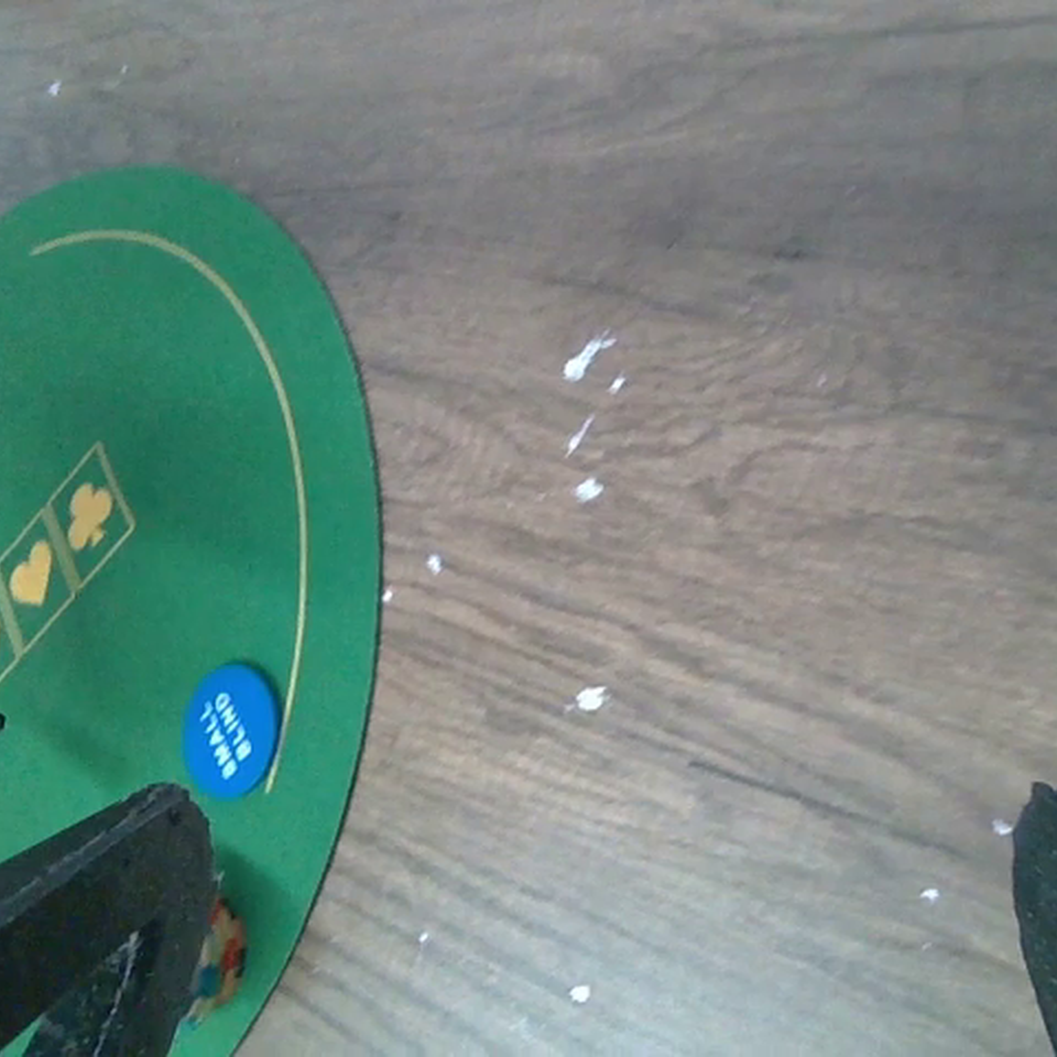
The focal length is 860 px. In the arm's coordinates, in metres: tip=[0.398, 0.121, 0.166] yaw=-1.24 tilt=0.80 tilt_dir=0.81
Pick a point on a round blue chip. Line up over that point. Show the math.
Round blue chip: at (230, 725)
Going straight down, the gripper lands at: (855, 789)
Offset right in the picture ≈ -0.229 m
Offset up in the picture ≈ 0.017 m
Picture right, in the arm's axes = (cos(yaw), sin(yaw)) = (cos(-1.24), sin(-1.24)) = (0.325, -0.946)
Picture up, in the arm's axes = (-sin(yaw), cos(yaw)) = (0.946, 0.325)
Move = offset right × picture right + offset up × picture up = -0.229 × (0.325, -0.946) + 0.017 × (0.946, 0.325) = (-0.058, 0.222) m
Goal = tip + move = (0.398, 0.121) + (-0.058, 0.222) = (0.340, 0.343) m
Length of the move = √((-0.058)² + 0.222²) = 0.229 m
Lined up already (within 0.02 m)? 0.229 ≥ 0.02, so no
